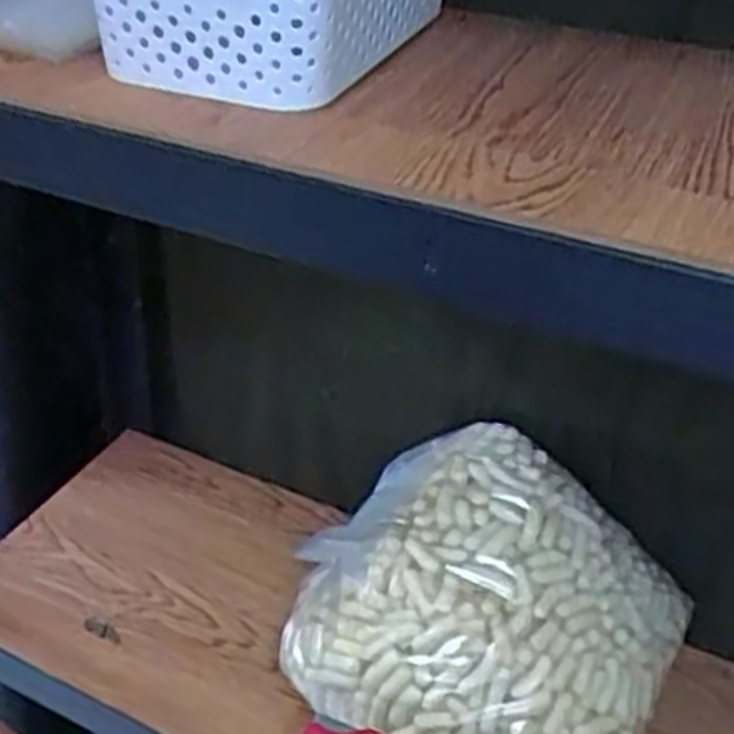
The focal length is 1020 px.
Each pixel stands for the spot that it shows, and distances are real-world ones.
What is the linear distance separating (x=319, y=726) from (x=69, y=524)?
483 mm

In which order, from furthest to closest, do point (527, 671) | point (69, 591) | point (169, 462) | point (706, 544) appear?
point (169, 462)
point (69, 591)
point (706, 544)
point (527, 671)

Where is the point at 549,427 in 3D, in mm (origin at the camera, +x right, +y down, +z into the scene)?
(146, 48, 833)

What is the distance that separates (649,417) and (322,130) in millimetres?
362

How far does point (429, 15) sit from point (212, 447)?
1.786 feet

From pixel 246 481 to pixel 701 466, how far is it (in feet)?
1.525

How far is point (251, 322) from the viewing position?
0.967 m

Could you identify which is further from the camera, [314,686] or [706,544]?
[706,544]

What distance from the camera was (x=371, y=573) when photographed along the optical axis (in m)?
0.730

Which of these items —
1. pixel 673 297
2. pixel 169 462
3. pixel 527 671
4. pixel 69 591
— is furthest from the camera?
pixel 169 462

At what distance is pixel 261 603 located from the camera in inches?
36.37

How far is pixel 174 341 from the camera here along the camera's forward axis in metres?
1.027

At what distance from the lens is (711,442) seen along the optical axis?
76.4 cm

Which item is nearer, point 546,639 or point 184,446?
point 546,639

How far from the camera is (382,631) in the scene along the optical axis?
2.304 feet

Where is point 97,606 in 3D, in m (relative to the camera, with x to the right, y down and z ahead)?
(-0.243, 0.216, 0.915)

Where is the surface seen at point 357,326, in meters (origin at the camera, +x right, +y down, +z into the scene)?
(-0.008, -0.036, 0.891)

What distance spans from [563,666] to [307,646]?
0.580 feet

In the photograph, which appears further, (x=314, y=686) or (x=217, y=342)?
(x=217, y=342)

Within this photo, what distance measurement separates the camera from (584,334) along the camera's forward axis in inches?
18.46

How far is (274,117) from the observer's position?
1.832 feet

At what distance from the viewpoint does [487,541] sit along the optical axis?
28.55 inches

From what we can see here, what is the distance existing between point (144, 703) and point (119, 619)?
0.321 feet
